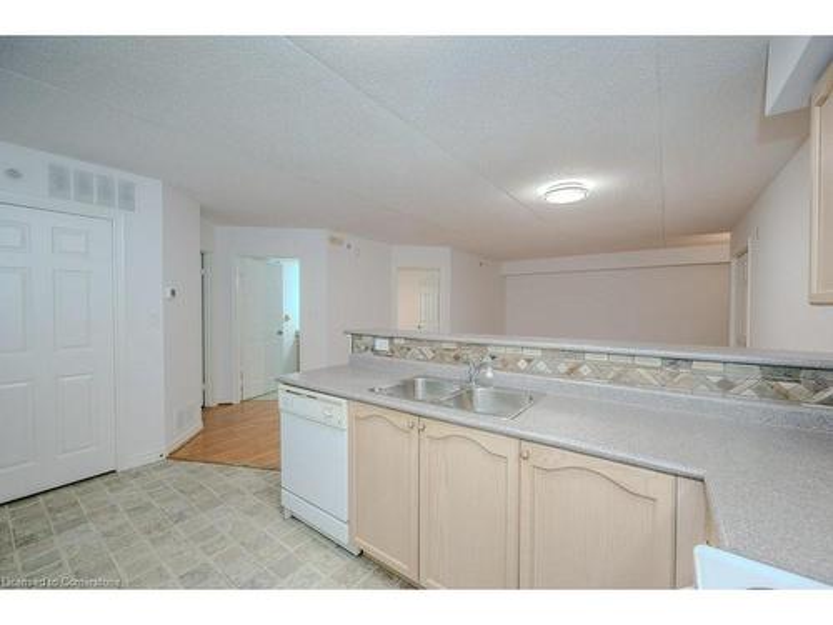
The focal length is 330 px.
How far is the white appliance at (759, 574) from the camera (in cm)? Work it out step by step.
Endpoints: (695, 585), (832, 585)
Real span ≈ 23.9 cm
Span in pixels = 832 - 695 = 137 px
Distance from the camera = focal length · real span / span in pixels = 330 · 23.9 / 137 = 57.6 cm
